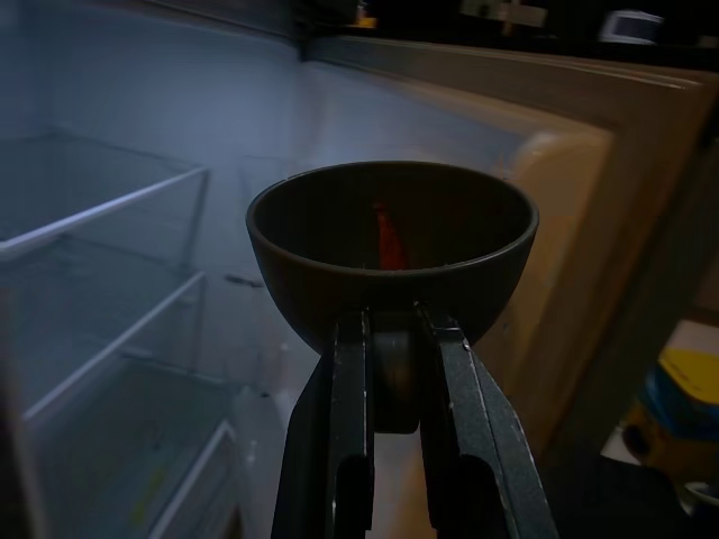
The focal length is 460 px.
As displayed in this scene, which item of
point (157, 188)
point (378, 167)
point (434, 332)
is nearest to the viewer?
point (434, 332)

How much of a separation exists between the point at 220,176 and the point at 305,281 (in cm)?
57.0

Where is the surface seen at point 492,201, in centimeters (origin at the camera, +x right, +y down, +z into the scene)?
(4.5, -2.2, 15.5)

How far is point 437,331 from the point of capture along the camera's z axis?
0.287 ft

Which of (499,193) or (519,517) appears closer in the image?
(519,517)

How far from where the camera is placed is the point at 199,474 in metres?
0.552

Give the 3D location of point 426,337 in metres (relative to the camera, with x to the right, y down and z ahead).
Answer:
(0.013, 0.014, 0.090)

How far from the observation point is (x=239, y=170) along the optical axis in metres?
0.630

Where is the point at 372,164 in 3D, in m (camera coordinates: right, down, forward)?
(0.004, -0.041, 0.181)

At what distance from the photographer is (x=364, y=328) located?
0.310ft

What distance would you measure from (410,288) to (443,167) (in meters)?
0.085

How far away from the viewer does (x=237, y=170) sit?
630 mm

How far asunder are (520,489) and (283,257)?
0.245 ft

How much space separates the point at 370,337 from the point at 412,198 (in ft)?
0.332

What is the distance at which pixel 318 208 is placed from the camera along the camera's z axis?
7.24 inches

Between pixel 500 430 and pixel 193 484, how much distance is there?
570mm

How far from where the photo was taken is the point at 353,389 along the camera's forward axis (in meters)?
0.076

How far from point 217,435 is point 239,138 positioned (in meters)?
0.407

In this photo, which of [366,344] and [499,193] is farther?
[499,193]

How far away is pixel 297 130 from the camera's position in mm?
597

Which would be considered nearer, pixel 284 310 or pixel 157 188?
pixel 284 310

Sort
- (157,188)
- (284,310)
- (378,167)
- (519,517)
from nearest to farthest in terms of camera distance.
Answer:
(519,517)
(284,310)
(378,167)
(157,188)

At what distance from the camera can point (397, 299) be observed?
0.340 ft
